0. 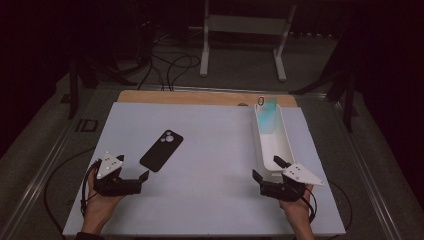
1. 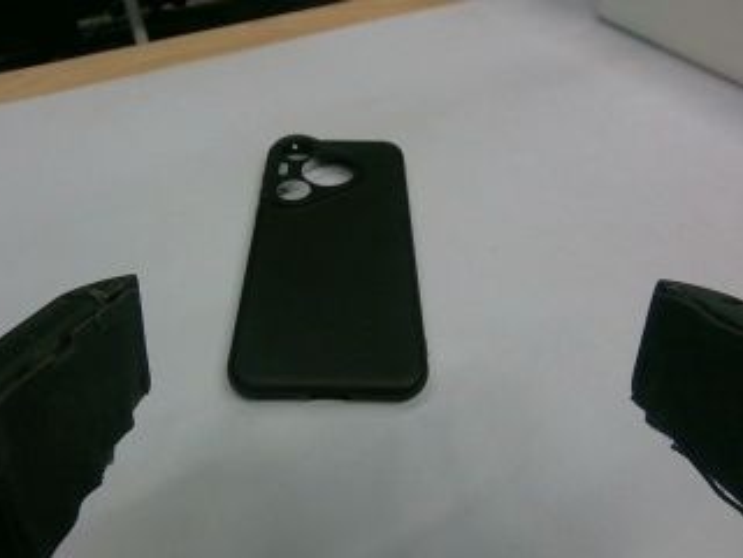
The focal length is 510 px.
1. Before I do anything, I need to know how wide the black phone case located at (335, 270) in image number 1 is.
~7.7 cm
